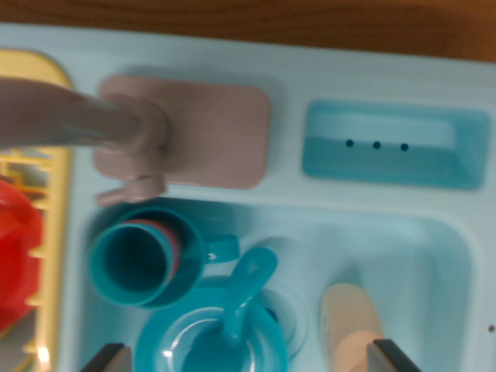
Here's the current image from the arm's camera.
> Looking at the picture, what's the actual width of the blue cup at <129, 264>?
I'd estimate 0.060 meters.
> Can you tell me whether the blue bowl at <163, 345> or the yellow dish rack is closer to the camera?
The yellow dish rack is the nearer one.
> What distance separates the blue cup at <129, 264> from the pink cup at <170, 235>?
Straight line: 0.037 meters.
